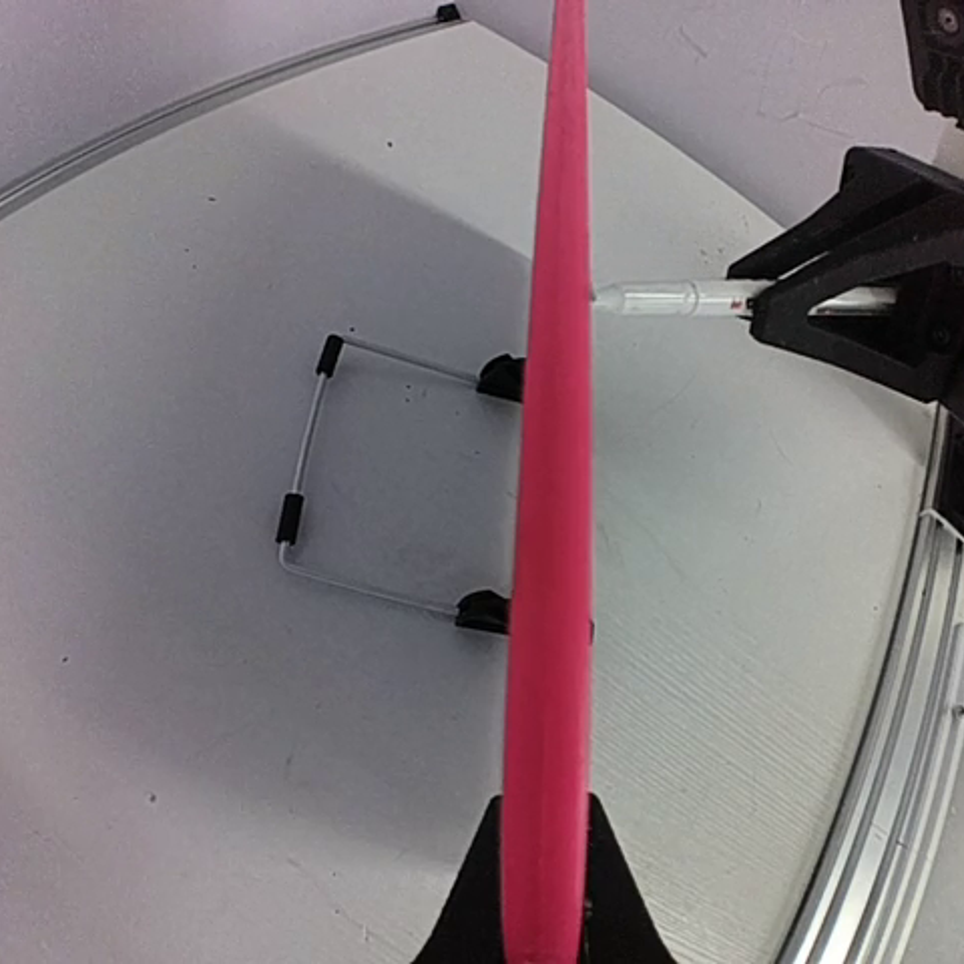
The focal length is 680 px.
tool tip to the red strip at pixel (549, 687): 55 mm.
